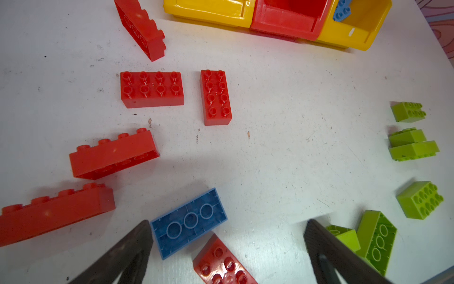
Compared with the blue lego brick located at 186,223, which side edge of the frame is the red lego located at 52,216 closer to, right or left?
Left

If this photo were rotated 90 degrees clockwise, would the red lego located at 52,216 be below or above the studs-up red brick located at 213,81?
Above

